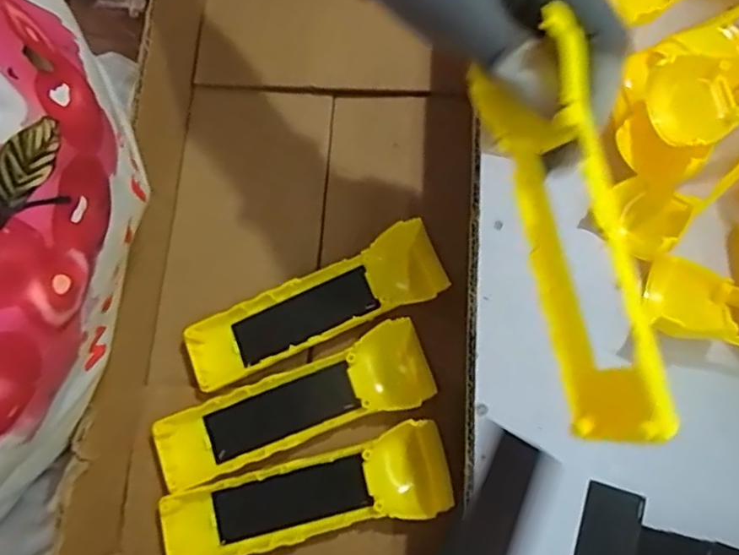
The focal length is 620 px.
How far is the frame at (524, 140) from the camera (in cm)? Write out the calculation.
Edges: (543, 9), (648, 444)
True span ≈ 17.4 cm
Apparent span = √((648 - 543)² + (444 - 9)²) = 447 px
Distance from the camera = focal length · true span / apparent span = 620 · 17.4 / 447 = 24.1 cm
